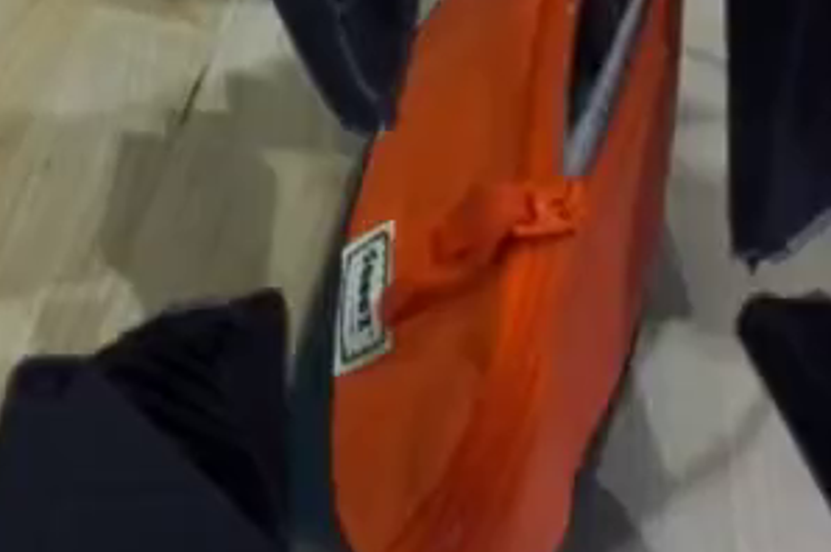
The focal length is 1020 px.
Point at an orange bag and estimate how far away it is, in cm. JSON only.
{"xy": [503, 232], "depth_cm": 20.1}
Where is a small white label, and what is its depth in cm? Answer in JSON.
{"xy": [366, 263], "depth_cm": 25.1}
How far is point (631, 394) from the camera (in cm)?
29.9
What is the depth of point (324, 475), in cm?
25.2
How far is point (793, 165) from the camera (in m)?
0.209
